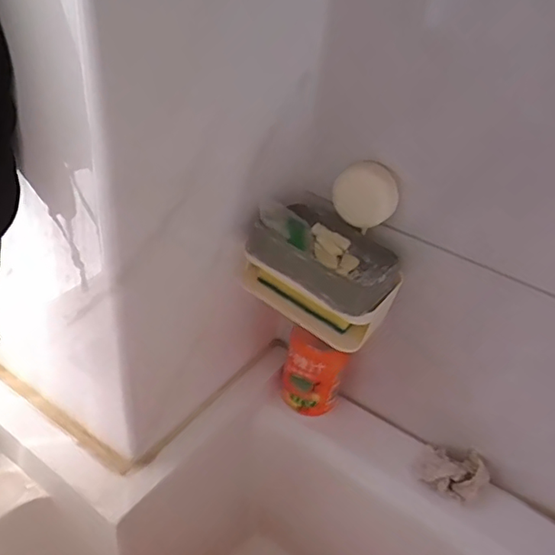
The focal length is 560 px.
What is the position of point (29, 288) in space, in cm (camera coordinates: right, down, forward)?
(-25.9, 1.2, 57.7)

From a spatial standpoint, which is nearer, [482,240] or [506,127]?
[506,127]

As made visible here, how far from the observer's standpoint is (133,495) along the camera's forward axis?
1.617 ft

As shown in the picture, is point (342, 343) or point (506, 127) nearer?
point (506, 127)

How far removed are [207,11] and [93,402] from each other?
0.371 meters

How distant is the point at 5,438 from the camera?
543 mm

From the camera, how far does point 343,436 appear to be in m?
0.598

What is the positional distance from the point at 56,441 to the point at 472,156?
1.480 ft

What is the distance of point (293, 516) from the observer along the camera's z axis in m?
0.684

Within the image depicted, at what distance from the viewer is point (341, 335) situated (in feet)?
1.616

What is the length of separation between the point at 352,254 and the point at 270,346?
0.199 m

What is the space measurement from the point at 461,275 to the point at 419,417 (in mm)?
184

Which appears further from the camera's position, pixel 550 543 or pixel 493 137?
pixel 550 543

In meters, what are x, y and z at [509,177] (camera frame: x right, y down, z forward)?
(0.172, -0.074, 0.425)

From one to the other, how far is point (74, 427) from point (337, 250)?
309 millimetres

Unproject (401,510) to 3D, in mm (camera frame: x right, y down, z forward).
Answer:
(123, 231, 553)

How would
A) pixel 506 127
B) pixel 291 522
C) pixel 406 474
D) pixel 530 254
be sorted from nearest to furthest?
pixel 506 127 < pixel 530 254 < pixel 406 474 < pixel 291 522

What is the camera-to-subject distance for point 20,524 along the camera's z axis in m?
0.520

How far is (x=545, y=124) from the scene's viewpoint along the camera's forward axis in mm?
382

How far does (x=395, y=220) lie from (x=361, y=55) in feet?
0.461

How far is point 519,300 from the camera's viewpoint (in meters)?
0.470

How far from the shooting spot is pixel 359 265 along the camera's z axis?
1.640 feet

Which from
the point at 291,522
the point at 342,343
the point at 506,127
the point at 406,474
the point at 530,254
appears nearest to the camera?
the point at 506,127
